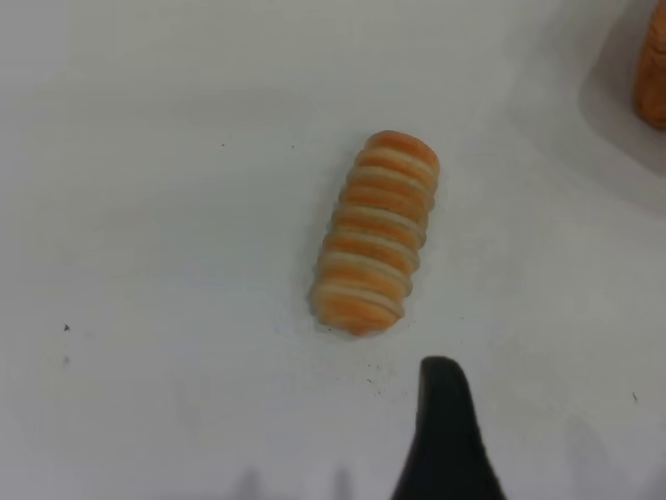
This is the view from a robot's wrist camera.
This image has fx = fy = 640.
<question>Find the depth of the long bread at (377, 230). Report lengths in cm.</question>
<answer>40.9cm</answer>
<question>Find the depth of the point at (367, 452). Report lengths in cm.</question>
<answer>39.6cm</answer>
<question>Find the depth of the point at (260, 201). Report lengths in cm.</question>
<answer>44.9cm</answer>
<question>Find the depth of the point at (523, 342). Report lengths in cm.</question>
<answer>43.6cm</answer>
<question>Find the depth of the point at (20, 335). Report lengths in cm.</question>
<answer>39.4cm</answer>
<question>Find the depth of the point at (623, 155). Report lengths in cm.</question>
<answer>50.2cm</answer>
